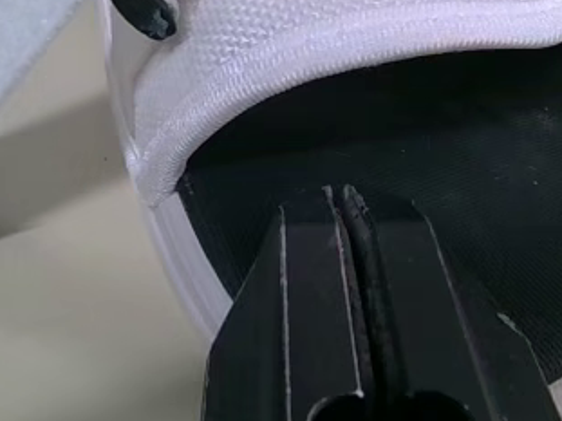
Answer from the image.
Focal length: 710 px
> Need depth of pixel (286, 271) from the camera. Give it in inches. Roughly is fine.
3 in
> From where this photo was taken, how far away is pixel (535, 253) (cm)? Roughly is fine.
10 cm
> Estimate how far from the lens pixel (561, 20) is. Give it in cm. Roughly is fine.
10 cm
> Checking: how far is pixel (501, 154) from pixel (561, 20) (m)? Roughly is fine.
0.02 m
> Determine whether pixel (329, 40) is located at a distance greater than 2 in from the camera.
yes
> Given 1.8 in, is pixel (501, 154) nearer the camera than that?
no
